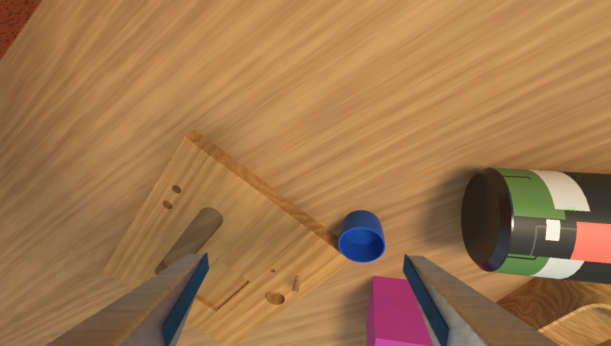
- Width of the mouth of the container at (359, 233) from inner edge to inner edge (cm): 3 cm
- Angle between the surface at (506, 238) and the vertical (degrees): 44°
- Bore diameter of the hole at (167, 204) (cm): 1 cm
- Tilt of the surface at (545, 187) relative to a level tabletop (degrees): 73°
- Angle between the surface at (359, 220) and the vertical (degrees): 3°
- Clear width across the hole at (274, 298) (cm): 2 cm
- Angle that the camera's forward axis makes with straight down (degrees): 30°
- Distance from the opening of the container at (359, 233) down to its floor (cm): 2 cm
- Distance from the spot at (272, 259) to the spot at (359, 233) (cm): 8 cm
